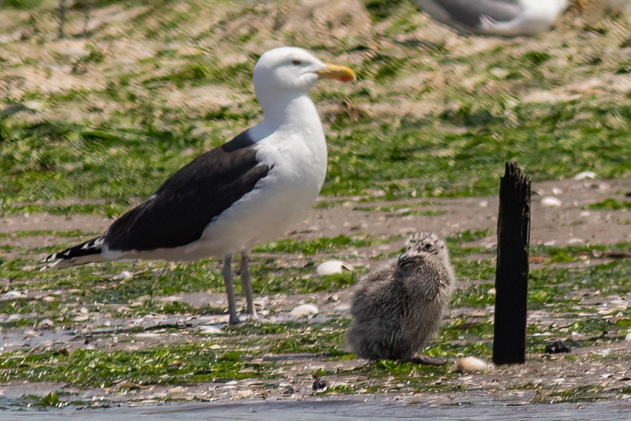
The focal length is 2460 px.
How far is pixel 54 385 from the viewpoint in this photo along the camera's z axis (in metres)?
11.1

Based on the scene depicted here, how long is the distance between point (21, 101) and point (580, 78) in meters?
6.13

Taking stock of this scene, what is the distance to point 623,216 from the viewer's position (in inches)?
741

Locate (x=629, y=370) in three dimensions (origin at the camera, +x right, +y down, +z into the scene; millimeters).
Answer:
(1350, 687, 10586)

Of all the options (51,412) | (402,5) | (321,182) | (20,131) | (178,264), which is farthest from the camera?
(402,5)

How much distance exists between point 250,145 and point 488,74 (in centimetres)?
1342

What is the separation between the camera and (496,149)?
2367cm

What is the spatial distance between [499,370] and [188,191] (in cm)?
426

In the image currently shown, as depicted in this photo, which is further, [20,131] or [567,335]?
[20,131]

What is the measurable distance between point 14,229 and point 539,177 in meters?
4.68

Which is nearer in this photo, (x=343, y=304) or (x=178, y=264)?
(x=343, y=304)

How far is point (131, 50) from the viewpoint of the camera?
29672mm

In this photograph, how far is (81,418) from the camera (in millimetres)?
9812

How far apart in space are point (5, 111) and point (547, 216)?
889 cm

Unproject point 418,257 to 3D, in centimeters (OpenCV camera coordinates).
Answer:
(47, 22, 1133)

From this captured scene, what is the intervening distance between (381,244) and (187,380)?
719 centimetres

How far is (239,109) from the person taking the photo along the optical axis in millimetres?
26672

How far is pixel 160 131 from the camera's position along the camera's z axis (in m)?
25.7

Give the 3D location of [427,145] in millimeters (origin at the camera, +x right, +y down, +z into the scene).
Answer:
(1114, -639, 24391)

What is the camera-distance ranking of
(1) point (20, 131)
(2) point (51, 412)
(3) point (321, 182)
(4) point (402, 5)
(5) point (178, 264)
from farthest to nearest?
(4) point (402, 5), (1) point (20, 131), (5) point (178, 264), (3) point (321, 182), (2) point (51, 412)

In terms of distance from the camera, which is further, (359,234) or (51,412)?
(359,234)

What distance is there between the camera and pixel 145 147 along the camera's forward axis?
81.8 feet

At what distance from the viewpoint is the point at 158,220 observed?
14672 millimetres
